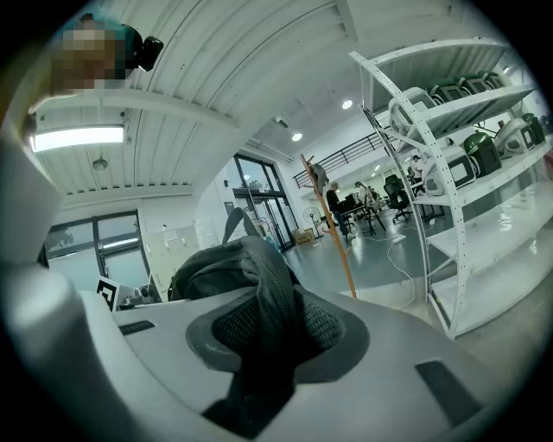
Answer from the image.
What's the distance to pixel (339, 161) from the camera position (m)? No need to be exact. 5.9 m.
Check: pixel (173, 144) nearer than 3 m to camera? Yes.
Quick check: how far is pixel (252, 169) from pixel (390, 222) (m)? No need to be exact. 5.4 m.
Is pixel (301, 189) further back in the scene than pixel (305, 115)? Yes.
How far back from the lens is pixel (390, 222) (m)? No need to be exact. 2.9 m.
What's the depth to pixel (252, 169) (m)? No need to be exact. 5.4 m.
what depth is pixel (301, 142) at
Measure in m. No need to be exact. 6.3 m.
